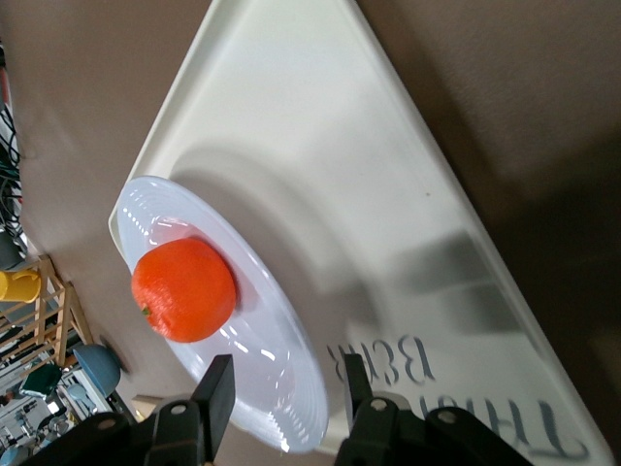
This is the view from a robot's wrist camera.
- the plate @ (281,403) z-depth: 28.6 centimeters
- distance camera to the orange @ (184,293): 24.4 centimeters
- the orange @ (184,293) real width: 6.3 centimeters
